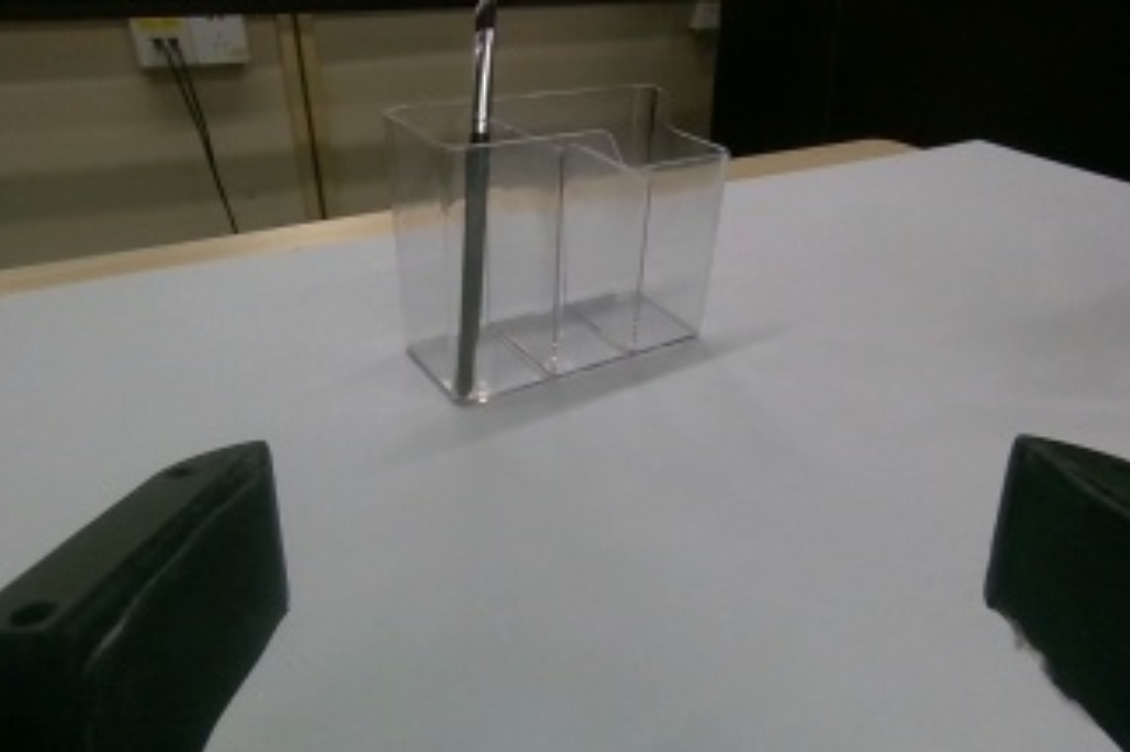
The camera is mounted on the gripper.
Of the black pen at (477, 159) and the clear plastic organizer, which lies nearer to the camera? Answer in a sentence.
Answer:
When the black pen at (477, 159) and the clear plastic organizer are compared by distance to the camera, the closer is the black pen.
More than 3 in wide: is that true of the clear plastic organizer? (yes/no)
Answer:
Yes.
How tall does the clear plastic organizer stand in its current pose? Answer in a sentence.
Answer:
In this pose, the height of the clear plastic organizer is 3.9 in.
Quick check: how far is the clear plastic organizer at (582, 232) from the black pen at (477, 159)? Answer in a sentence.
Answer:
Taking depth into account, the clear plastic organizer at (582, 232) and the black pen at (477, 159) are 2.1 in apart.
